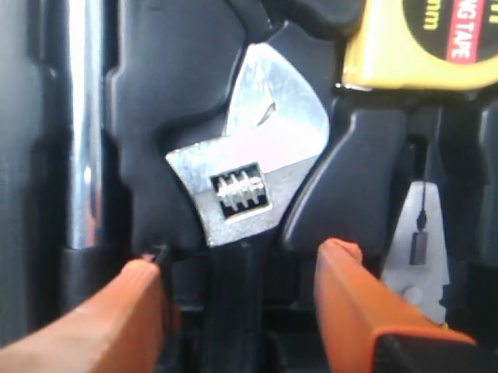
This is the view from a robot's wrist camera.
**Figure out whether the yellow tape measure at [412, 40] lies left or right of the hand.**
It's right for the yellow tape measure at [412, 40].

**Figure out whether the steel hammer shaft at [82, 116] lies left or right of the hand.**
It's left for the steel hammer shaft at [82, 116].

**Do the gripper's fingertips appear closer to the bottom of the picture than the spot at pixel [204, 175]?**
Yes.

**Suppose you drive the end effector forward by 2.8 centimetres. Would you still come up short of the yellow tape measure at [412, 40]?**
no

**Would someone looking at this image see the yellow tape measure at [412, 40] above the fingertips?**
Yes.

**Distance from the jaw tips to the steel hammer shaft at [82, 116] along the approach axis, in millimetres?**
Roughly 6 millimetres ahead of the tips.

